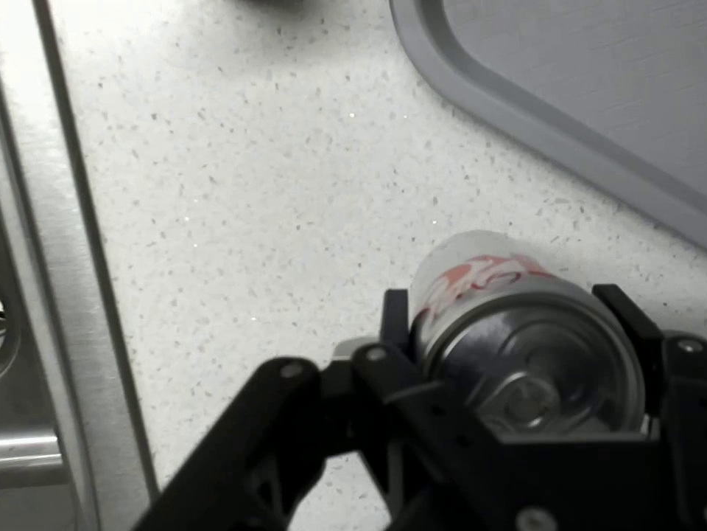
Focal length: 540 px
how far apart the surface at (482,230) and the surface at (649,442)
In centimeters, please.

15.0

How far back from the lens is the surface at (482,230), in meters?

0.236

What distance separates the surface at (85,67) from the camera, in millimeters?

250

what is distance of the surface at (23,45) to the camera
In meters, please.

0.249

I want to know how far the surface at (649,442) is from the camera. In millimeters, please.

93

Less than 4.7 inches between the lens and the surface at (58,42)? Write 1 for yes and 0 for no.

0

